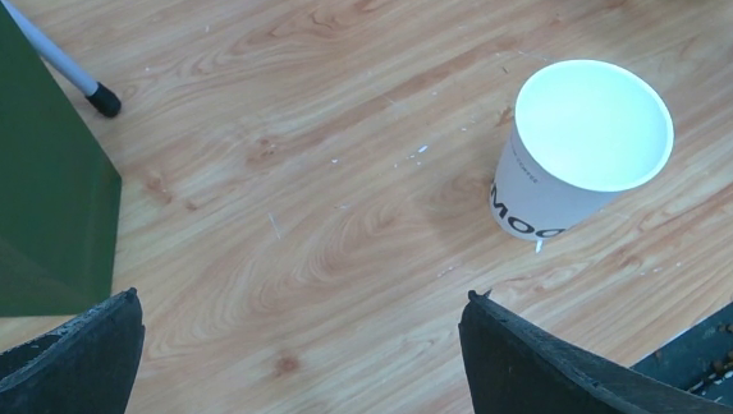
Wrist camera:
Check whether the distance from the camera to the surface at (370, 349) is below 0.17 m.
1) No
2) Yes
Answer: 1)
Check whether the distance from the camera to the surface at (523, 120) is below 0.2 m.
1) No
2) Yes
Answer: 1)
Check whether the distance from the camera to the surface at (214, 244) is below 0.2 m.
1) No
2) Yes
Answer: 1)
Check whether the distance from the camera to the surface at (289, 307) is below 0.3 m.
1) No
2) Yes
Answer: 1)
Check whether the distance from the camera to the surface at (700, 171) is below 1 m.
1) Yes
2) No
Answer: 1)
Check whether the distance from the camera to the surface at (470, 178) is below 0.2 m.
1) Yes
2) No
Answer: 2)
